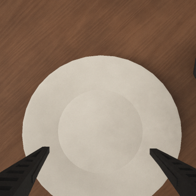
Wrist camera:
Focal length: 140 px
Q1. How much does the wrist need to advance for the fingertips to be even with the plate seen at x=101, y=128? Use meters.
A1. It's 0.076 m.

